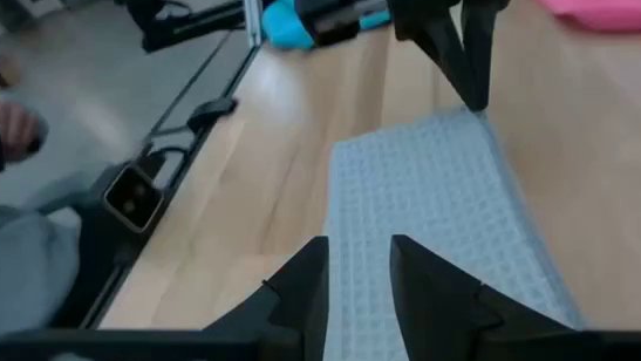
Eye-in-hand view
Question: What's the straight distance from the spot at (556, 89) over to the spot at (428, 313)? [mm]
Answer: 254

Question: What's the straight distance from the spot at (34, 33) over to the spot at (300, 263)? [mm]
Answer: 5538

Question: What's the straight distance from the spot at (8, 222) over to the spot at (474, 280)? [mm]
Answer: 687

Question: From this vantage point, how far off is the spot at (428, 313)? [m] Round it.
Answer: 0.08

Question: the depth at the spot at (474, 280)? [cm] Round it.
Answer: 8

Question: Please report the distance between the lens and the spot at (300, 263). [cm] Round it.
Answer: 9

